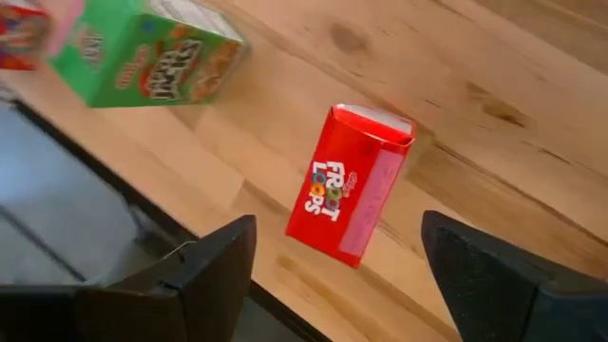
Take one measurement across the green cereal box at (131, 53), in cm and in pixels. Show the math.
Physical size ≈ 13.5 cm
Endpoints: (48, 53), (242, 53)
Size in pixels = 242 - 48 = 194 px
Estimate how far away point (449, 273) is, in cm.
8.7
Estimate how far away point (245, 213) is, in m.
0.31
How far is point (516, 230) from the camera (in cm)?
23.9
